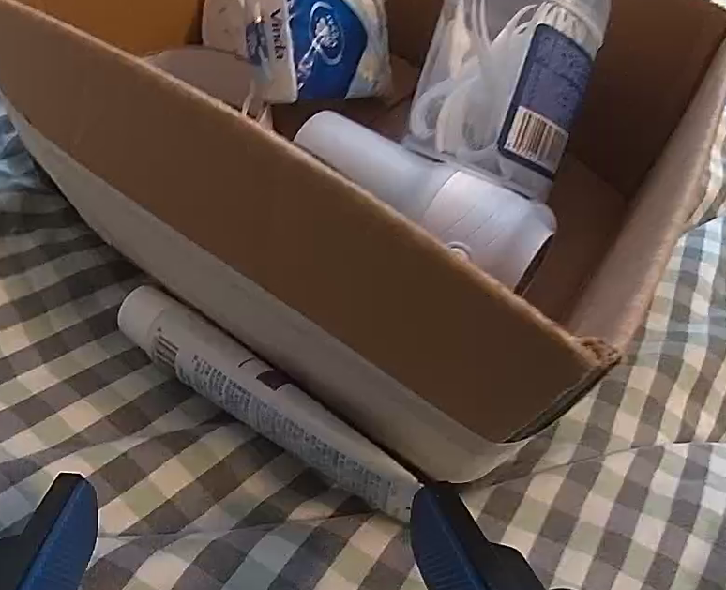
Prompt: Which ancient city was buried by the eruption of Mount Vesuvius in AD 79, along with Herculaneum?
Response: Pompeii

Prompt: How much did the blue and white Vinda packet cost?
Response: I can't tell what the Vinda packet cost from the photo.

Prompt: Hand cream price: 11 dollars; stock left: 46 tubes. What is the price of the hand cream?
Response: The hand cream is priced at 11 dollars.

Prompt: What's the distance to the open brown cardboard box near [257, 192] from the camera position? (in centimetres) A rough figure will do. Digits only.
Response: 11

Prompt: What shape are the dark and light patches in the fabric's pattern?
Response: They are small squares forming a checked pattern.

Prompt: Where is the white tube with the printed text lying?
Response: On the checked fabric, beside the box

